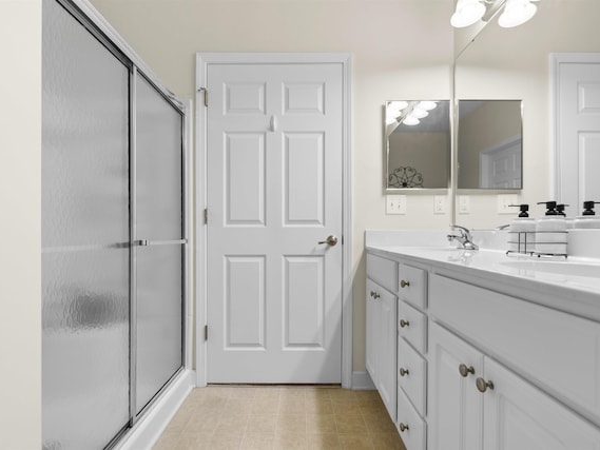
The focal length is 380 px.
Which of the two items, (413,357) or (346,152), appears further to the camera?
(346,152)

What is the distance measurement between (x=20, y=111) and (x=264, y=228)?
166 centimetres

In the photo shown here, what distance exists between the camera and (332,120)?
223 cm

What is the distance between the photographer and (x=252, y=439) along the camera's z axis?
64.7 inches

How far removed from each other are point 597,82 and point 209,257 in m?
1.91

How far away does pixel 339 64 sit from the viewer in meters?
2.23

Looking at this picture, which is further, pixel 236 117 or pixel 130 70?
pixel 236 117

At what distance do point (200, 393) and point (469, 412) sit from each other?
64.6 inches

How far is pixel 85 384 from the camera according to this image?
1126 mm

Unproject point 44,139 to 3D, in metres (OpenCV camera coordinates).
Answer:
(-0.63, -0.21, 0.93)

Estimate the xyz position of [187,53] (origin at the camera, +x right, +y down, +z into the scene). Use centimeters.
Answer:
(-67, -102, 223)

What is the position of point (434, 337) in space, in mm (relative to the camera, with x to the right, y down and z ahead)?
(396, 331, 1109)

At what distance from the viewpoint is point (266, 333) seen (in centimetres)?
222

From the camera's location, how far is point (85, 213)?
1.13 meters

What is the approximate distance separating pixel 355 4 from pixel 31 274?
7.40ft

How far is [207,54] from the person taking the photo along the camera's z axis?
222 cm

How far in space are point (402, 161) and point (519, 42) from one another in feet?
2.66

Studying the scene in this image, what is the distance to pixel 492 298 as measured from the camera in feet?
2.46

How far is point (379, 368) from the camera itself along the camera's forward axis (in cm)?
182

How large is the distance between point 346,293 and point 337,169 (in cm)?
74
